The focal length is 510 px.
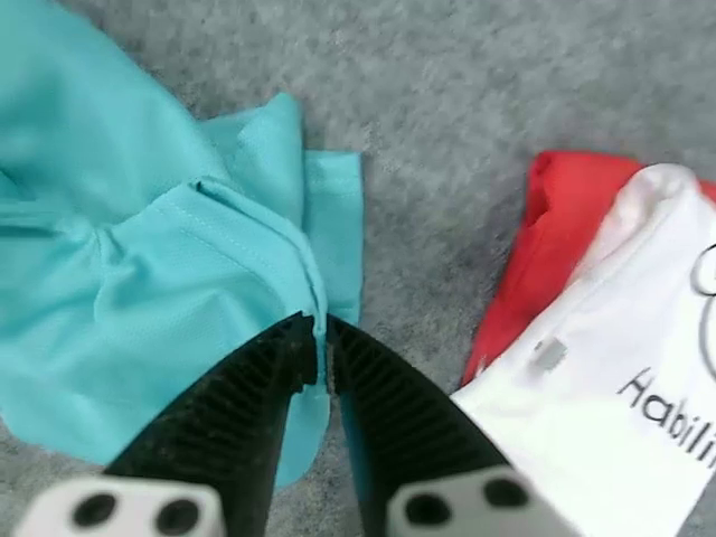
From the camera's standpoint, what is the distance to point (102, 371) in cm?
18.1

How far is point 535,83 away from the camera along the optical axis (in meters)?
0.218

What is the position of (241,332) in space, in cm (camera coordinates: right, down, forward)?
(-4.0, 2.5, 18.2)

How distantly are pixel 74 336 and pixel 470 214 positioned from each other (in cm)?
16.5

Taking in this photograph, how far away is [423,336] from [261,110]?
0.405 ft

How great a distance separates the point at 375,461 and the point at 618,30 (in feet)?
0.709

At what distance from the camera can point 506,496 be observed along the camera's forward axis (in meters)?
0.077

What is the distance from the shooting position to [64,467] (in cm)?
22.7

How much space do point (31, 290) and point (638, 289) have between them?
225mm

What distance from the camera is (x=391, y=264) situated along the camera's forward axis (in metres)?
0.227

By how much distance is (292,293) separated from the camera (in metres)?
0.173

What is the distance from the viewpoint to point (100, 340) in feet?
0.583

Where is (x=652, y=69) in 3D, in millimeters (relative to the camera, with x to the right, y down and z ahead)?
(133, -85, 224)

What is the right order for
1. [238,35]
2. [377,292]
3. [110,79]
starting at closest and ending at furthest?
1. [110,79]
2. [238,35]
3. [377,292]

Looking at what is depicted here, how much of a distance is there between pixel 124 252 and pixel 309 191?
0.241ft

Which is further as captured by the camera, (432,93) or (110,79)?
(432,93)

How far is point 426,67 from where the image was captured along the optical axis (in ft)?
0.685

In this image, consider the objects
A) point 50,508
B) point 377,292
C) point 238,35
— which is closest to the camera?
point 50,508

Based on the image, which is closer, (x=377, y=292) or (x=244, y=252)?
(x=244, y=252)

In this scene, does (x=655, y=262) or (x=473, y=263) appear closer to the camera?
(x=655, y=262)

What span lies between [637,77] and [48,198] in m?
0.244

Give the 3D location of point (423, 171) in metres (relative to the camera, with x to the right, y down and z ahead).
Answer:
(0.031, -0.039, 0.219)

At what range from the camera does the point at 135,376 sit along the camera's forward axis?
18.3 cm
